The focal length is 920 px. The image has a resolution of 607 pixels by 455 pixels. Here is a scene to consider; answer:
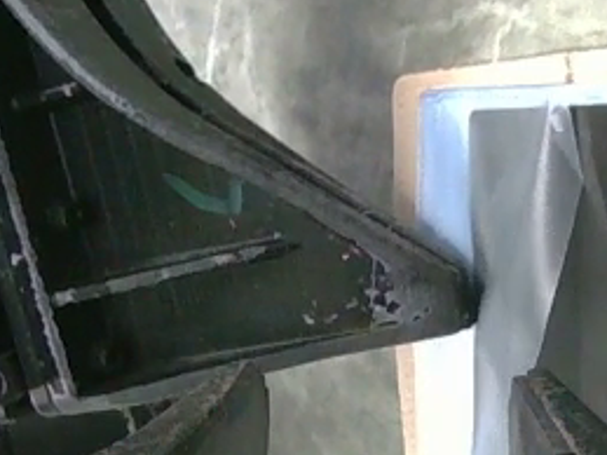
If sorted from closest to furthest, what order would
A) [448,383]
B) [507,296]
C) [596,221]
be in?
[596,221]
[507,296]
[448,383]

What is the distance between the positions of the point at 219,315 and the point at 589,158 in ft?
0.267

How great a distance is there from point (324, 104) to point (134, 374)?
93mm

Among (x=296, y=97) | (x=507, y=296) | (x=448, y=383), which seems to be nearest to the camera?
(x=507, y=296)

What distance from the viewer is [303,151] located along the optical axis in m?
0.267

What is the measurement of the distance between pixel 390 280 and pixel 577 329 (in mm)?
38

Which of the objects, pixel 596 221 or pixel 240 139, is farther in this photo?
pixel 240 139

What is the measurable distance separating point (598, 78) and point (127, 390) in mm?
109

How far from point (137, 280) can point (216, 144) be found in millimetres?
32

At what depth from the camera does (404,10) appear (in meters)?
0.210

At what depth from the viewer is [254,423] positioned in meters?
0.149

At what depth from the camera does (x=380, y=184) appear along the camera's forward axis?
0.230 metres

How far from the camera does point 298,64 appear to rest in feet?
0.857

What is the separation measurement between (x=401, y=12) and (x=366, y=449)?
12.1 cm

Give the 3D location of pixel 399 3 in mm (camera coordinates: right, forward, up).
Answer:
(22, 211, 51)

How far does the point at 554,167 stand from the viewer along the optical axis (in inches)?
6.45

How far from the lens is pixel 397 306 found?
0.181 m

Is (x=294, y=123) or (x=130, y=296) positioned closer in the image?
(x=130, y=296)

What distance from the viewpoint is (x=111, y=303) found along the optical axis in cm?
19.7

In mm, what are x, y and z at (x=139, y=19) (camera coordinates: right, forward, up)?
(-35, 210, 45)

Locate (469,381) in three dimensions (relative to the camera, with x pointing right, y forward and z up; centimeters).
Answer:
(3.7, 19.9, -3.4)

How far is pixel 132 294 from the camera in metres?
0.197

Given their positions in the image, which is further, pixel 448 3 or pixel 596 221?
pixel 448 3
